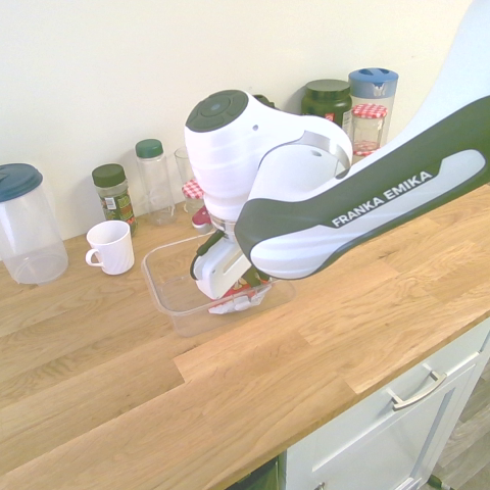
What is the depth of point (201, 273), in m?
0.524
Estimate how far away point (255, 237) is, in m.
0.365
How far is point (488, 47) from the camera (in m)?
0.252
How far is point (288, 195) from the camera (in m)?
0.358
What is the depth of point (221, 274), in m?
0.539
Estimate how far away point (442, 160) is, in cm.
27.2
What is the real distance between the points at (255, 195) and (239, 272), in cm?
20.5
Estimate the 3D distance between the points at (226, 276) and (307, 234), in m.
0.226
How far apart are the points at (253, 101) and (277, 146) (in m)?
0.050
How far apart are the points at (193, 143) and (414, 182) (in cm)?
21.9
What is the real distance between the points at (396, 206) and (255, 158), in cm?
16.5
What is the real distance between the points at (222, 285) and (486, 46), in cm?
39.2
